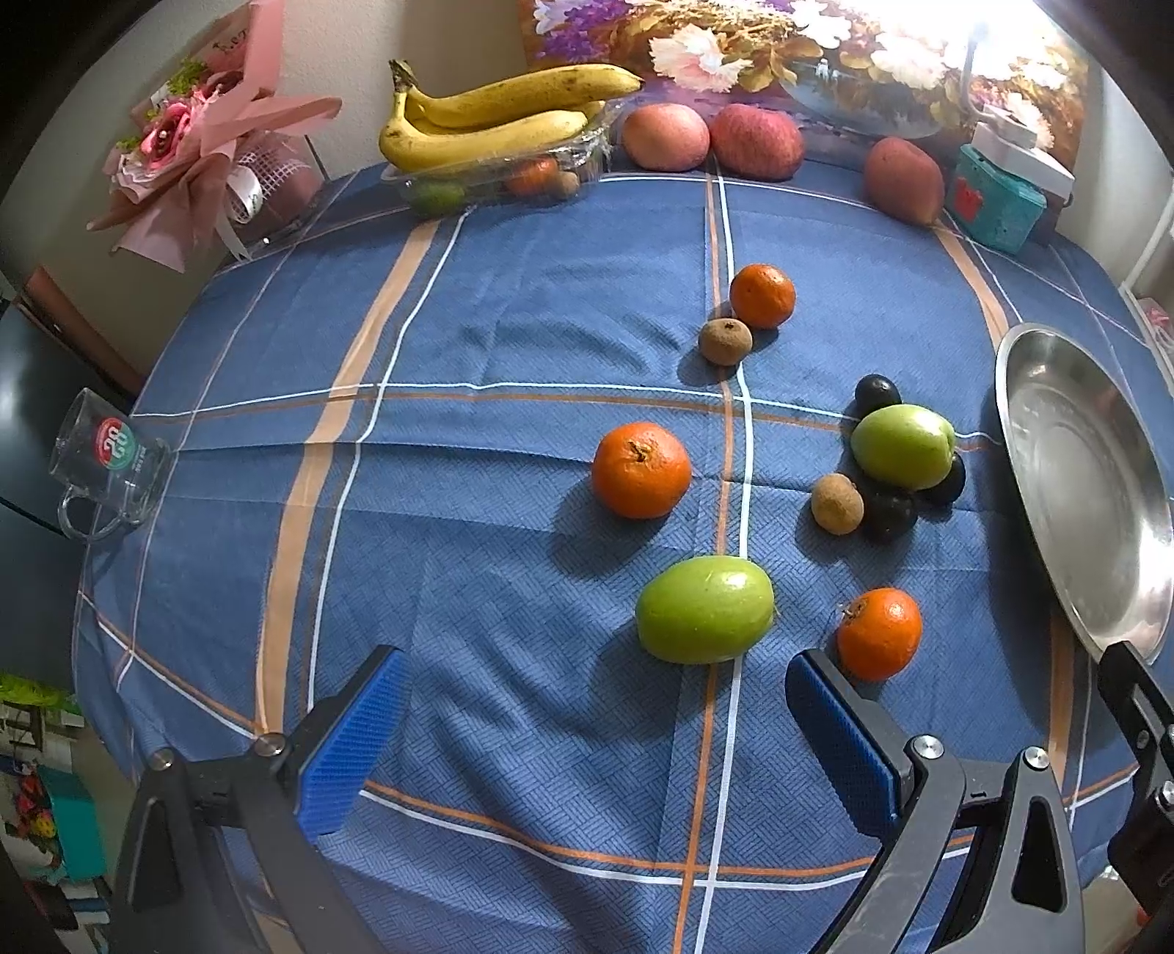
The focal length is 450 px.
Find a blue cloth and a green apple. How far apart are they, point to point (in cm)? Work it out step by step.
Blue cloth: at (560, 793), depth: about 15.5 cm
Green apple: at (706, 607), depth: about 14.4 cm
Difference in the image plane: about 9.5 cm
Depth difference = 15.5 - 14.4 = 1.1 cm
Distance = sqrt(difference in the image plane^2 + depth difference^2) = sqrt(9.5^2 + 1.1^2) = 9.6 cm
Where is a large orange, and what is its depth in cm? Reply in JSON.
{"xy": [760, 289], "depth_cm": 19.8}
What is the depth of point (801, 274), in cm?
23.0
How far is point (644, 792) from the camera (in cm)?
15.2
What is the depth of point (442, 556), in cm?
19.7
